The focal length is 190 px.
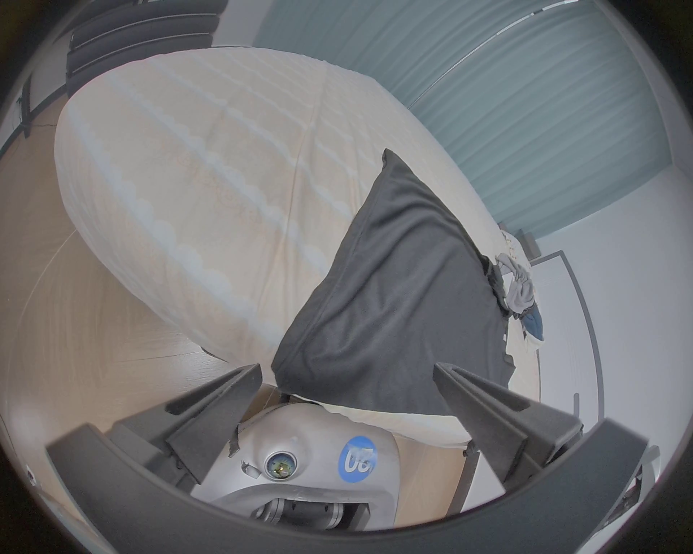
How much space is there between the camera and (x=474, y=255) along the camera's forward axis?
0.445m

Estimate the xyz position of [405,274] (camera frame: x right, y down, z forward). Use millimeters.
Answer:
(72, -3, 221)

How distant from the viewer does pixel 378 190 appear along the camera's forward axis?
9.85 inches

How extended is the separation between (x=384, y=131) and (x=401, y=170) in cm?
18.5

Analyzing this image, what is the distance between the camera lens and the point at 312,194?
184 mm

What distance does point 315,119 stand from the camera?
23.7 cm

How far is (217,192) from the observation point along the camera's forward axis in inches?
4.96

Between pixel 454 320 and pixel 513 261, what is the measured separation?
67.5cm

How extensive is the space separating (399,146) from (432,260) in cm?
33.8

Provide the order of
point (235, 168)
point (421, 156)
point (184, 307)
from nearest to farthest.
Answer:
point (184, 307) < point (235, 168) < point (421, 156)

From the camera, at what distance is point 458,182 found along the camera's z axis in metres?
0.732

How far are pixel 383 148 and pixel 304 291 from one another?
357mm

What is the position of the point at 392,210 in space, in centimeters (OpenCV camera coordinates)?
(6.6, -9.4, 25.2)

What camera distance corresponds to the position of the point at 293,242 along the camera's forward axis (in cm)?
15.5

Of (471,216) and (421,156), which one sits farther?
(471,216)

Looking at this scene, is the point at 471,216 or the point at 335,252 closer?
the point at 335,252

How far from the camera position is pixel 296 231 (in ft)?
0.523

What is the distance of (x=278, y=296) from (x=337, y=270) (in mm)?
60

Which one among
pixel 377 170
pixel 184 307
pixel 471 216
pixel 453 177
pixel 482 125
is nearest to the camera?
pixel 184 307

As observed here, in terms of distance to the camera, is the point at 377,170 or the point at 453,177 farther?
the point at 453,177

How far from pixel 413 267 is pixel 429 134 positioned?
1.159m

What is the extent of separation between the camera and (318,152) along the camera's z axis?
8.50 inches

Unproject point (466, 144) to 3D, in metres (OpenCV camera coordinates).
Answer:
(0.948, -1.041, 1.114)
